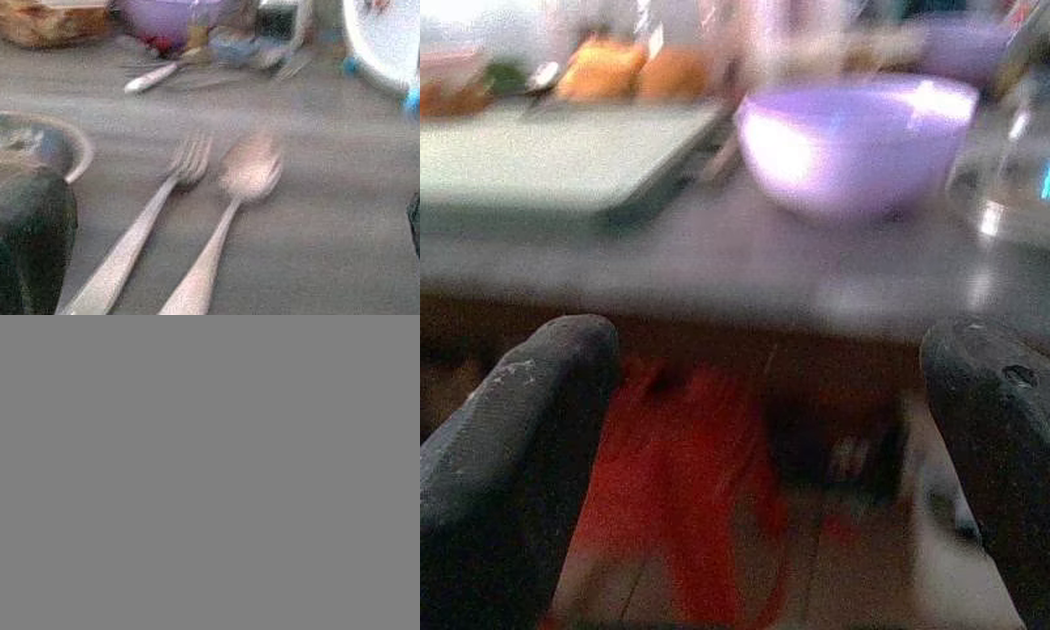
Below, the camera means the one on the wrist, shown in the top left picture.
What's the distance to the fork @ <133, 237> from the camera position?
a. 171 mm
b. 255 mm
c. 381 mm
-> b
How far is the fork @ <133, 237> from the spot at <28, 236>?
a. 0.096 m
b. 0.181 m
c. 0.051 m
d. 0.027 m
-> b
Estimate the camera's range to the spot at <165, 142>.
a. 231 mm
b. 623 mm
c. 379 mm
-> c
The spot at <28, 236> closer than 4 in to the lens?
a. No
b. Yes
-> b
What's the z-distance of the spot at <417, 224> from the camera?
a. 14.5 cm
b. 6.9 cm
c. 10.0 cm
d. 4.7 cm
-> c
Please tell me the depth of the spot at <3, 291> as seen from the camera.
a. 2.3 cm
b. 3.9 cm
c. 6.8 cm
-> c
